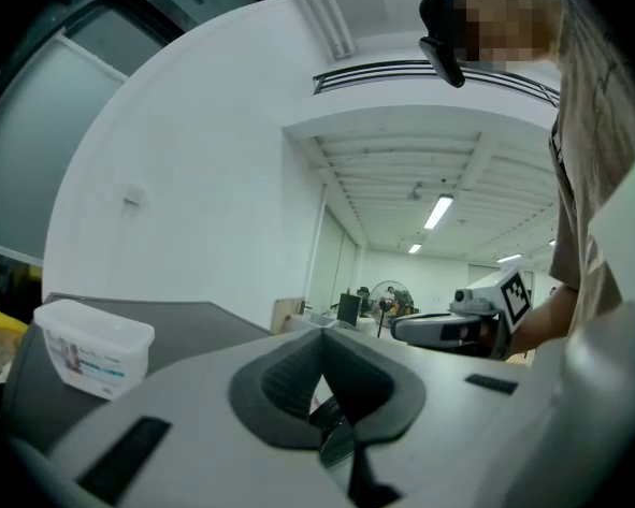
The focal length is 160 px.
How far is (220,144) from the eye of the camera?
33.90 inches

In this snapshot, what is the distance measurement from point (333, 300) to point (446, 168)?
3.389 metres

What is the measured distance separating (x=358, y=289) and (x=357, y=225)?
2.207m

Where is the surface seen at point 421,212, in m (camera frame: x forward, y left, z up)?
(2.844, -2.077, 0.829)

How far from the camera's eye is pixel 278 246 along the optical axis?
5.225 ft

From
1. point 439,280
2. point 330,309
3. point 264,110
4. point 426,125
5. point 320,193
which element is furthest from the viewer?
point 439,280

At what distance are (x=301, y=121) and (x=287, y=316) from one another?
6.704 feet

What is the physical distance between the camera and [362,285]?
5317 millimetres

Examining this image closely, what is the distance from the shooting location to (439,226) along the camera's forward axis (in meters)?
3.130

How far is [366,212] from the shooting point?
350.9 cm

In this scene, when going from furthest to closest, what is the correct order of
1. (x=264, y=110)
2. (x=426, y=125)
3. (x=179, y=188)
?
(x=264, y=110) > (x=426, y=125) > (x=179, y=188)

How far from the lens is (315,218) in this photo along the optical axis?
224.2 centimetres

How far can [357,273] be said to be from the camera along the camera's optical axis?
5.125m

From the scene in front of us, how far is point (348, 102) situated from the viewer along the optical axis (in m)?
1.068

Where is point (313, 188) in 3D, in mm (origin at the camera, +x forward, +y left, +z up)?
(2079, 59, 881)

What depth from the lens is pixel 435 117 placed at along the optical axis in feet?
2.829

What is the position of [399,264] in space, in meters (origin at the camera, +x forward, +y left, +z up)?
(5.166, -2.774, -0.377)

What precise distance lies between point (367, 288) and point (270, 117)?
5265mm

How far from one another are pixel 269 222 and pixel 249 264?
417mm

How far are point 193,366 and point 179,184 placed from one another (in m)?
1.063

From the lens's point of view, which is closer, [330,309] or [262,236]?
[262,236]

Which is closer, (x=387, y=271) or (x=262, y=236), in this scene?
(x=262, y=236)

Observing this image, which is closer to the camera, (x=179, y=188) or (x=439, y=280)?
(x=179, y=188)
